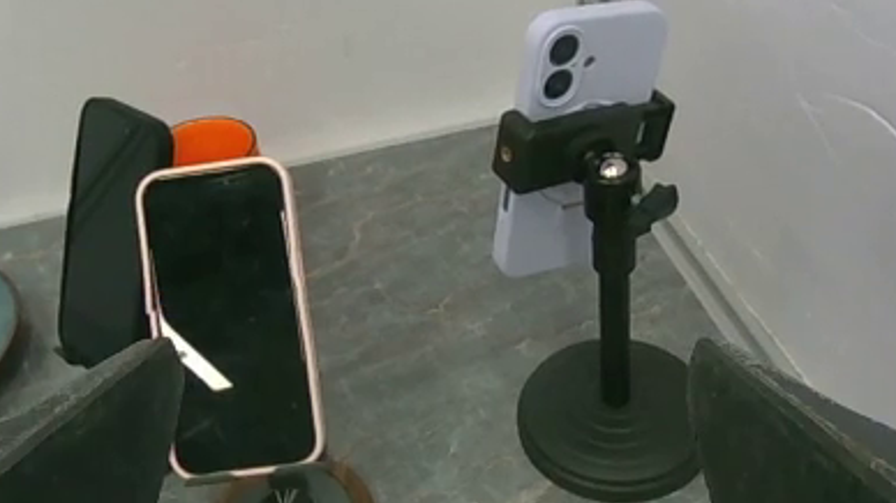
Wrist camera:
1. Does the phone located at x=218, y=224 measure narrower than 0.1 m? Reply YES or NO.
YES
2. Right or left: which way would the phone need to move to be horizontally centred in the frame?
right
